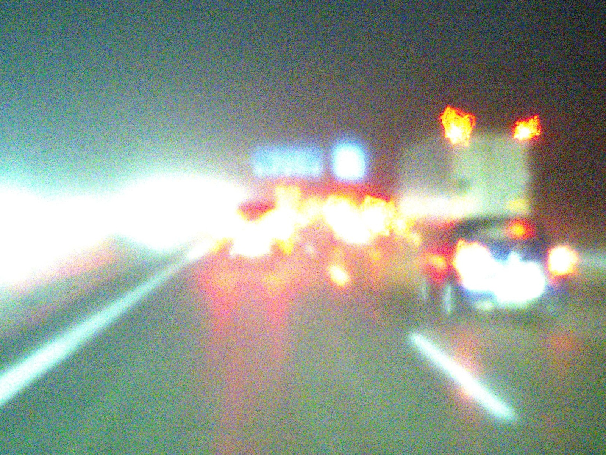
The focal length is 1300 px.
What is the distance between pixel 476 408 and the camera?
9.97 meters

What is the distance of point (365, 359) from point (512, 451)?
498 cm

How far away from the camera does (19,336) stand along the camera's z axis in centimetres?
1520

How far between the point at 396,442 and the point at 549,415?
1.64 meters

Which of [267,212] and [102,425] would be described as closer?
[102,425]

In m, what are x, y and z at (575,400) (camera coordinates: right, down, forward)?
(2.17, 1.37, 10.38)

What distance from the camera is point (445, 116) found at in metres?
41.2

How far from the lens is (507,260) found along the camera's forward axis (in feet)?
52.2

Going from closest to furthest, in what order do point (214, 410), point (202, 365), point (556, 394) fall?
point (214, 410)
point (556, 394)
point (202, 365)

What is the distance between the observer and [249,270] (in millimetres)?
29510

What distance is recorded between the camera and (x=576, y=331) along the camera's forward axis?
1580cm

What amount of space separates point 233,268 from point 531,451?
70.0 feet

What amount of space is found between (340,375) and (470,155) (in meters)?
29.8

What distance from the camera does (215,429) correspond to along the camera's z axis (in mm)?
9055

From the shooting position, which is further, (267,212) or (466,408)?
(267,212)

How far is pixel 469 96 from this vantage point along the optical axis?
40.9 m

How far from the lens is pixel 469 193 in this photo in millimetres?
41053

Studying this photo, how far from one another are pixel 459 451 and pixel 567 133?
3381 centimetres

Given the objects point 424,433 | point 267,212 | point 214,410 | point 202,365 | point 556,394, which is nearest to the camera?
point 424,433

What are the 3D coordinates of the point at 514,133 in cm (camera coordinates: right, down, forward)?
(668, -294, 4110)

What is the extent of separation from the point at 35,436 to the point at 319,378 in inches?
150

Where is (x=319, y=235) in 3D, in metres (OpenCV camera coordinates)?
(0.36, 0.18, 29.52)

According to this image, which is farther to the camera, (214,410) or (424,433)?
(214,410)
